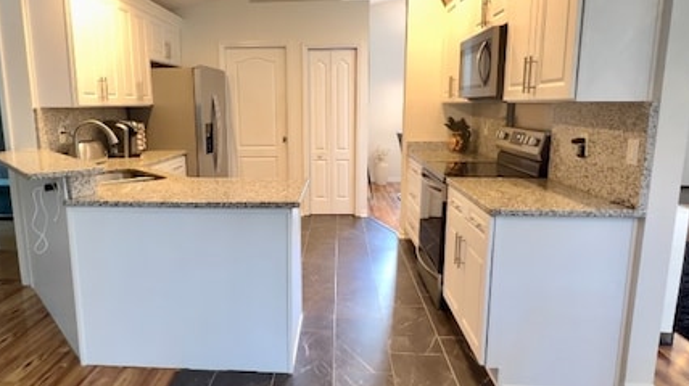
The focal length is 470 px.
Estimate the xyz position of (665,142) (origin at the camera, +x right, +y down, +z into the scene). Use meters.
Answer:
(1.34, -0.22, 2.14)

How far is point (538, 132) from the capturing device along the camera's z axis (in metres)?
3.16

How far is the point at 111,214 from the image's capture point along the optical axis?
2257mm

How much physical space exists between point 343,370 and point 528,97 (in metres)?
1.75

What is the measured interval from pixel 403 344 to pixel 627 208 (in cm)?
133

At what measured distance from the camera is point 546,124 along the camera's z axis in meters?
3.22

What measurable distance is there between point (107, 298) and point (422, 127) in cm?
323

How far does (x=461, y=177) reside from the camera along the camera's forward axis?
9.80 feet

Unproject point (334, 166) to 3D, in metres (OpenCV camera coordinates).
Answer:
(-0.15, -0.32, 5.66)

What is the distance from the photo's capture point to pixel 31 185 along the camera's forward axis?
9.14 feet

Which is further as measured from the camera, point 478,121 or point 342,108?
point 342,108

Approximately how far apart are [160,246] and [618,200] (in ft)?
7.22

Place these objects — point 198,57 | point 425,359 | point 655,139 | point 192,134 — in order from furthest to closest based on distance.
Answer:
1. point 198,57
2. point 192,134
3. point 425,359
4. point 655,139

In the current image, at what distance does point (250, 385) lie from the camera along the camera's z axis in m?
2.33

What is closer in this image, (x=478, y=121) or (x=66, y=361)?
(x=66, y=361)

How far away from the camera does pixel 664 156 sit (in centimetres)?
215

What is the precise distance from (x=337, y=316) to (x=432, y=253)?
780 millimetres

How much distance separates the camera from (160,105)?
4403 millimetres

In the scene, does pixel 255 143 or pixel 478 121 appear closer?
pixel 478 121

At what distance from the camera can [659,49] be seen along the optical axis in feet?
6.87

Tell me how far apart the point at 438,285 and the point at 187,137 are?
8.90ft

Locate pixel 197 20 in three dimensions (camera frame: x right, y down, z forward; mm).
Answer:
(-1691, -1974, 5239)

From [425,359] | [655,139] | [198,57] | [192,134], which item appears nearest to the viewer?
[655,139]
